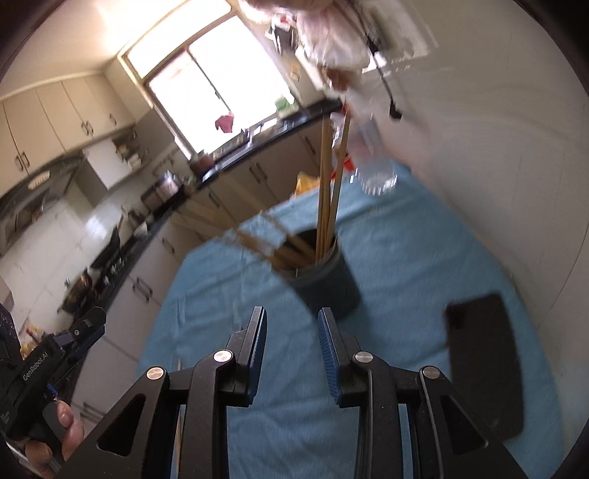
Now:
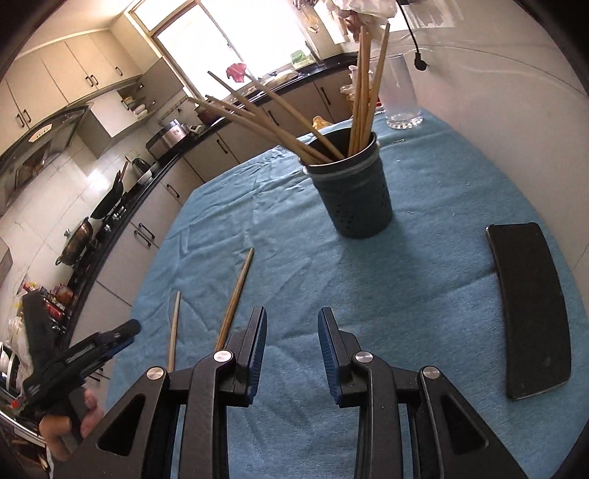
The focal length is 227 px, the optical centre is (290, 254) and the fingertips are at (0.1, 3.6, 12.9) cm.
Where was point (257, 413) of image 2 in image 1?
[250, 463]
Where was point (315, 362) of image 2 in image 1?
[293, 426]
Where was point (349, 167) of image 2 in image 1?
[313, 274]
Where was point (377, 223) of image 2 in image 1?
[345, 308]
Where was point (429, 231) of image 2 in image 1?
[393, 313]
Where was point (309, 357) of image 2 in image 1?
[289, 422]
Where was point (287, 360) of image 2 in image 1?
[271, 424]
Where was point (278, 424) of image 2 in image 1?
[266, 471]
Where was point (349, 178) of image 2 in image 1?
[315, 281]
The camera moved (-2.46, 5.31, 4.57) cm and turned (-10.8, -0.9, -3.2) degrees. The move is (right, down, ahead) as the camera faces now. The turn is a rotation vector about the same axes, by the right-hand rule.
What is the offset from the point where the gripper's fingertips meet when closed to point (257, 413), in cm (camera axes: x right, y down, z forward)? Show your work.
Match in image 1: (250, 463)
Lens distortion: too large to triangulate
Depth by eye ≈ 16.8 cm
Right of the camera ≈ -3.0 cm
Down from the camera ≈ 14.5 cm
Offset = (right, down, depth) − fingertips = (-3.0, 14.5, 16.8) − (0.1, 3.6, 12.9) = (-3.1, 10.9, 3.9) cm
If I closed now, would that point be between the fingertips? no
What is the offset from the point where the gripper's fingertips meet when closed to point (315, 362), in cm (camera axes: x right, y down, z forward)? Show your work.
Match in image 1: (293, 426)
Lens distortion: too large to triangulate
Depth by eye ≈ 18.1 cm
Right of the camera ≈ 2.2 cm
Down from the camera ≈ 9.4 cm
Offset = (right, down, depth) − fingertips = (2.2, 9.4, 18.1) − (0.1, 3.6, 12.9) = (2.1, 5.8, 5.2) cm
If I closed now, would that point be between the fingertips? no
